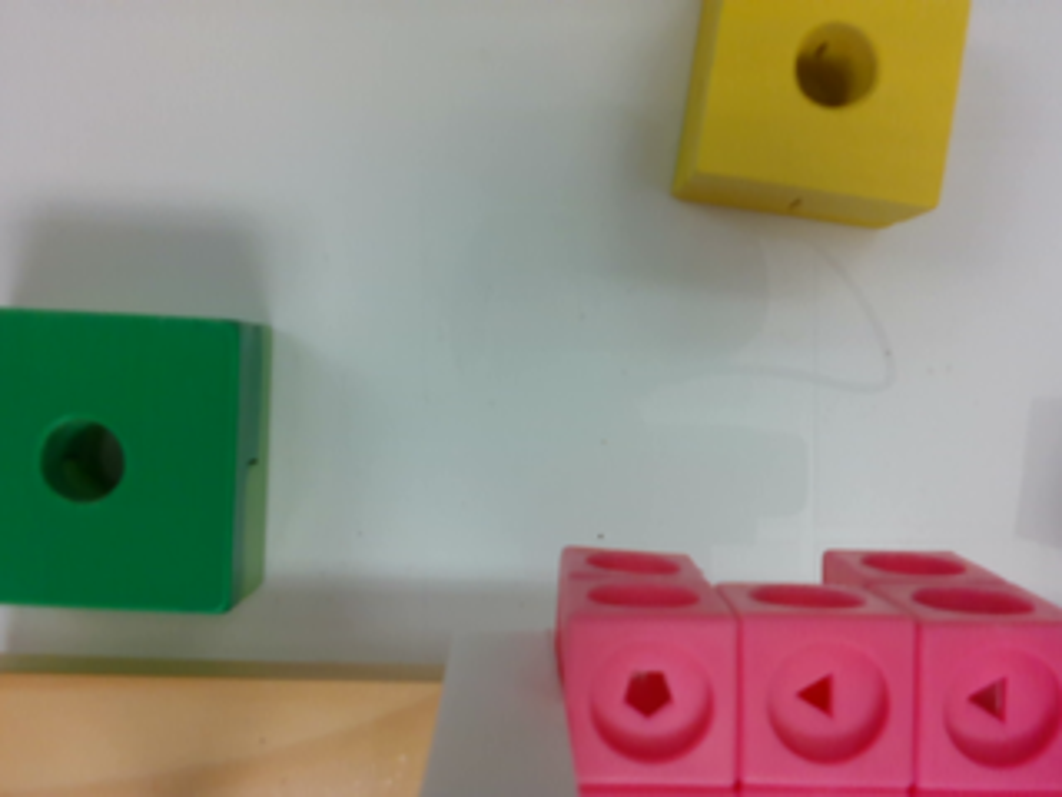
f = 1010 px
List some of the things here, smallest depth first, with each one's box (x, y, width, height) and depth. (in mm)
green cube: [0, 309, 269, 305], 199 mm
yellow cube: [674, 0, 295, 226], 203 mm
light wooden strip: [0, 661, 441, 136], 216 mm

